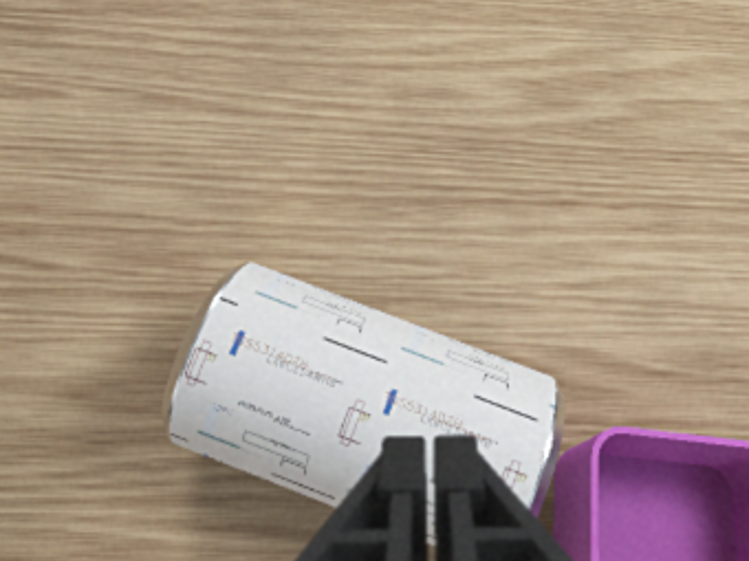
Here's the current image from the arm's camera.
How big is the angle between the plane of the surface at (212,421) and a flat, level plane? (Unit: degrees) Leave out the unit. 49
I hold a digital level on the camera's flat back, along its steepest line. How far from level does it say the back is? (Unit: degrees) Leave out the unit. 20
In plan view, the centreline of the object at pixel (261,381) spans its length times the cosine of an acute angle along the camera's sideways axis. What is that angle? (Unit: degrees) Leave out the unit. 21
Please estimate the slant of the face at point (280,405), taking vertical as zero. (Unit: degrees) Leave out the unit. 64
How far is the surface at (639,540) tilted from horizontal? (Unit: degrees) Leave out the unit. 0
